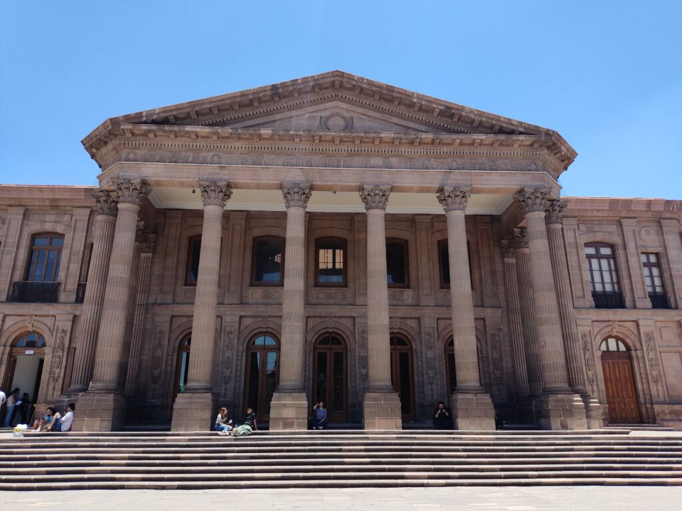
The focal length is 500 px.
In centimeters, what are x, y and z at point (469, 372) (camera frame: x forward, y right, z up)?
(1638, 422, -383)

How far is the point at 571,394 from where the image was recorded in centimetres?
1609

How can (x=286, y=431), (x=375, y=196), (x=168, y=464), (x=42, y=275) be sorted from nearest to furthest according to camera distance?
(x=168, y=464) → (x=286, y=431) → (x=375, y=196) → (x=42, y=275)

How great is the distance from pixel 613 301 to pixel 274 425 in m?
16.1

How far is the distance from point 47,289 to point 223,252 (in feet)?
24.4

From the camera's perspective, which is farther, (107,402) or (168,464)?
(107,402)

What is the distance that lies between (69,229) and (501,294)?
754 inches

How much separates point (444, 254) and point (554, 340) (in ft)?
23.0

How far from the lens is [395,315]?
2123 centimetres

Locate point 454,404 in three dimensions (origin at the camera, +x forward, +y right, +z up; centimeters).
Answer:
(1608, 365, -479)

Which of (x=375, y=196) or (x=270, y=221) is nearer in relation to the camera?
(x=375, y=196)

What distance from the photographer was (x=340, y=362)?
20.8 m

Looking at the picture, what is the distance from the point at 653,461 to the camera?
41.1 ft

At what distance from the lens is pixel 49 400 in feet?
62.8

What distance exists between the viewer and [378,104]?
18891 millimetres

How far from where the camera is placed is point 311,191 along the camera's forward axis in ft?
59.6

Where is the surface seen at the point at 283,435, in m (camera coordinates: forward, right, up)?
(14.36, -1.65, -5.18)

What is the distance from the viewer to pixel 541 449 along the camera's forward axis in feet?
43.4

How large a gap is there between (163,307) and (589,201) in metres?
19.5

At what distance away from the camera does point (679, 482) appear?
37.3 feet

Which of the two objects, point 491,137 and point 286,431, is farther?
point 491,137

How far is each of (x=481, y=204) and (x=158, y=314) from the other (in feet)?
47.5

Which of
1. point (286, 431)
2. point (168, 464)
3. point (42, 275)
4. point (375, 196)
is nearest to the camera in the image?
point (168, 464)
